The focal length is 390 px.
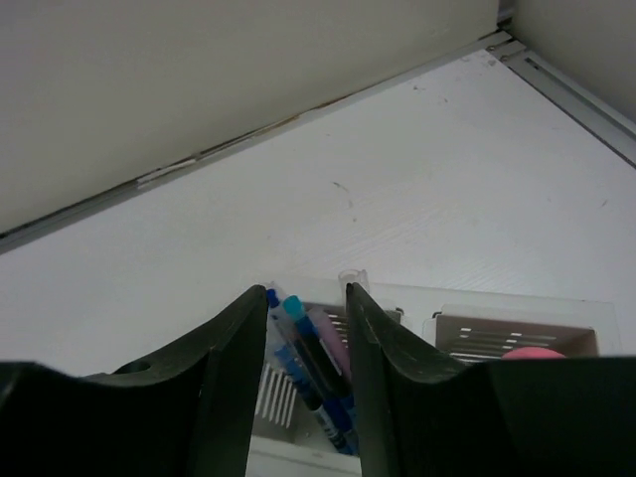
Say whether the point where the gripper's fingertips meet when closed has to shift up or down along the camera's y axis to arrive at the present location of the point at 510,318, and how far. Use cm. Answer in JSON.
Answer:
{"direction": "down", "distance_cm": 1.9}

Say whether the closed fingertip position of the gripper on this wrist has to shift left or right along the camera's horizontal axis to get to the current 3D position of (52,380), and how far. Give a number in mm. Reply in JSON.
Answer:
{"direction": "left", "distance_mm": 19}

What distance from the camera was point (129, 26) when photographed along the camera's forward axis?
0.396m

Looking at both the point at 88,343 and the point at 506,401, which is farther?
the point at 88,343

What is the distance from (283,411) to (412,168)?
0.285 meters

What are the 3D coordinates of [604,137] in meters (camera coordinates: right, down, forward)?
(0.294, -0.107, 0.401)

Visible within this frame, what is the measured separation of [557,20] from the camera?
47.5 centimetres

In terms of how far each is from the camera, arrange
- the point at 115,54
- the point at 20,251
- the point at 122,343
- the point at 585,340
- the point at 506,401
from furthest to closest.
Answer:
the point at 20,251 > the point at 115,54 > the point at 122,343 > the point at 585,340 > the point at 506,401

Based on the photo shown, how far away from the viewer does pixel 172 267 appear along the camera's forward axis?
16.54 inches

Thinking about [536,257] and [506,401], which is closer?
[506,401]

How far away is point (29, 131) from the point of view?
0.435 metres

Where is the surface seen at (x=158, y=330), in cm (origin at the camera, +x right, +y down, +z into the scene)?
(-15.7, 8.7, 38.0)

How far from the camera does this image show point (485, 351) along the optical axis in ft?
0.688

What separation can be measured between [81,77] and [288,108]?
0.789 ft

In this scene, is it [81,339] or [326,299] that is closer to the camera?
[326,299]

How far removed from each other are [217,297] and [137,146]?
24.2 centimetres

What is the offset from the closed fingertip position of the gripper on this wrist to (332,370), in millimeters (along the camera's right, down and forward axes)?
(12, 50, 61)

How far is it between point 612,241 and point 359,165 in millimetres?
251

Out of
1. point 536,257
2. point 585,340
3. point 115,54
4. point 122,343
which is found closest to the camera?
point 585,340

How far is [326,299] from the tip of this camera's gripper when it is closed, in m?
0.070

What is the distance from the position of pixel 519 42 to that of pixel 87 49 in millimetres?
527

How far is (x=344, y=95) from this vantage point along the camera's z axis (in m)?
0.540

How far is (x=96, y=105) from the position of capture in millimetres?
440

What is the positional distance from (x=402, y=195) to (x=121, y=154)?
0.353 meters

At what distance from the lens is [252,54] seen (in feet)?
1.506

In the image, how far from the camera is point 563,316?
0.189 m

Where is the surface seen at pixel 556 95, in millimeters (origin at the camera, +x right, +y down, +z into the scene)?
(276, -169, 452)
